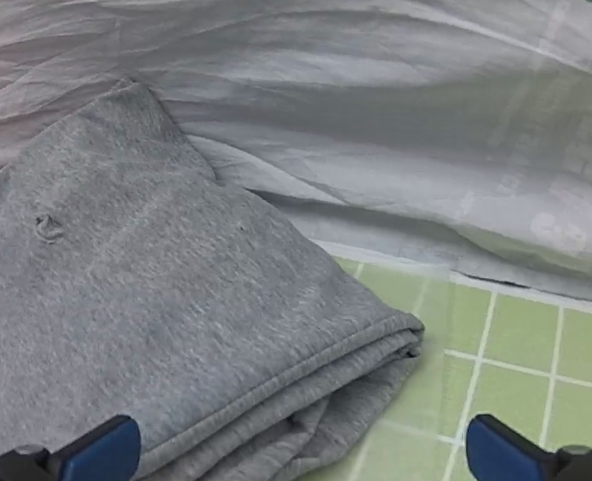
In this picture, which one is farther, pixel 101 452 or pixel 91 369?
pixel 91 369

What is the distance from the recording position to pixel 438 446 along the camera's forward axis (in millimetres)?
209

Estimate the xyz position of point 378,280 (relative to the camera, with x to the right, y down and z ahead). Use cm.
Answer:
(4.4, 2.1, 28.5)

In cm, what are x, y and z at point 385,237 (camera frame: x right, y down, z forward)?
(5.0, -0.2, 29.6)

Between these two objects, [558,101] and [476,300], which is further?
[476,300]

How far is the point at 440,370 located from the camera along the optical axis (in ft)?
0.779

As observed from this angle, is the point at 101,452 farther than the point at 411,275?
No

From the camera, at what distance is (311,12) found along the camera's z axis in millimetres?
251

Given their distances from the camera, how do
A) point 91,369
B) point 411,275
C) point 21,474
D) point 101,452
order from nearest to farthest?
point 21,474 < point 101,452 < point 91,369 < point 411,275

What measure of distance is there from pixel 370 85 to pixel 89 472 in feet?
0.736

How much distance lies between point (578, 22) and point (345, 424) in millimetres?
205

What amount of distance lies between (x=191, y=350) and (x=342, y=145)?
0.145 m

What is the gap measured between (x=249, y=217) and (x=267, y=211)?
1.4 centimetres

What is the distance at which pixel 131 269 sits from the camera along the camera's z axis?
0.242 meters

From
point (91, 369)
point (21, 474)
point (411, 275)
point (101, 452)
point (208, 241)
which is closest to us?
point (21, 474)

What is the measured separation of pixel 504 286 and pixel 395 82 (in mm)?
122

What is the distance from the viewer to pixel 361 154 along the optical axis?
291 mm

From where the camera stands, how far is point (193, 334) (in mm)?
214

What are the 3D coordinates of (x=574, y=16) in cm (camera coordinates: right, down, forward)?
(12.1, -10.2, 19.8)

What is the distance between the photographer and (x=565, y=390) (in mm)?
218

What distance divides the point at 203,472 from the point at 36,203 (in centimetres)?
18.3

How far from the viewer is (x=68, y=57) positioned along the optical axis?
1.007 feet

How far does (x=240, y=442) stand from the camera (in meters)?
0.191
